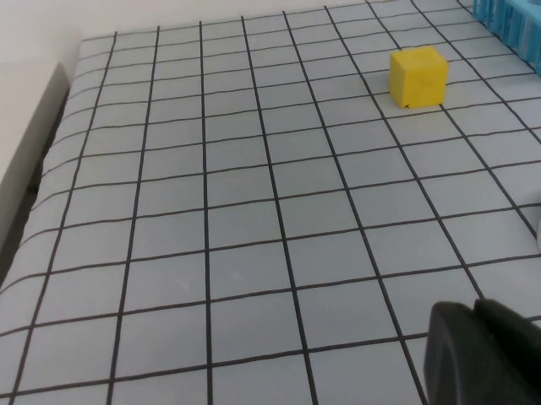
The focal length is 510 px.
The real-world width of the yellow cube at <418, 76> is close to 1.9 inches.
Along the camera's viewing axis, the yellow cube at <418, 76> is 16.9 inches out.
